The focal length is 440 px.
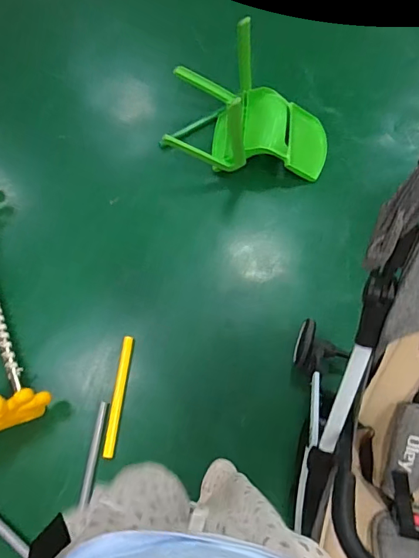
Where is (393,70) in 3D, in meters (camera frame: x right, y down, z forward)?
(0.719, -0.815, 1.701)

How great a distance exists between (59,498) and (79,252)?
82.5cm

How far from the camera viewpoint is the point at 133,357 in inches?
54.76

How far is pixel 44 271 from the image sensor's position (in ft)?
5.20

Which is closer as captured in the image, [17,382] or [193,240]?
[17,382]

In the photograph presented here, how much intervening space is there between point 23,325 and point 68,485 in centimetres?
52.6

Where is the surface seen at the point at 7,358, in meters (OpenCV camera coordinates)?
(-0.625, 0.246, 1.349)

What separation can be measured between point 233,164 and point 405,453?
1.07m

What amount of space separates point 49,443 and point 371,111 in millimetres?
1637

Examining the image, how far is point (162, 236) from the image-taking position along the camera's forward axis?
1.59 meters

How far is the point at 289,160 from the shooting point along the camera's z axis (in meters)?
1.55

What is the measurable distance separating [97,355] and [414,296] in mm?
1016

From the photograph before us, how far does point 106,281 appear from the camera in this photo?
1544 mm

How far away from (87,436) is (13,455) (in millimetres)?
209

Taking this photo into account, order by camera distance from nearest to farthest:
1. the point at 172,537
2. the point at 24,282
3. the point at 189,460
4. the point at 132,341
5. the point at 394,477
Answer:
the point at 172,537, the point at 394,477, the point at 189,460, the point at 132,341, the point at 24,282

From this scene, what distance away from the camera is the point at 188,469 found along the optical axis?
4.124 ft

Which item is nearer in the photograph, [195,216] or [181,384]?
[181,384]

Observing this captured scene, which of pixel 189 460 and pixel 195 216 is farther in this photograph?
pixel 195 216

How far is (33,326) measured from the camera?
4.751ft

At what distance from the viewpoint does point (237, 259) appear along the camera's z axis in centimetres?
149.1

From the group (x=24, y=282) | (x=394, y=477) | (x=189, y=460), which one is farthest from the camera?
(x=24, y=282)

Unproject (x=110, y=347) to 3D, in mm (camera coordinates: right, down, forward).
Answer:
(-321, 221, 1404)

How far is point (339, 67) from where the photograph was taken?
1871mm
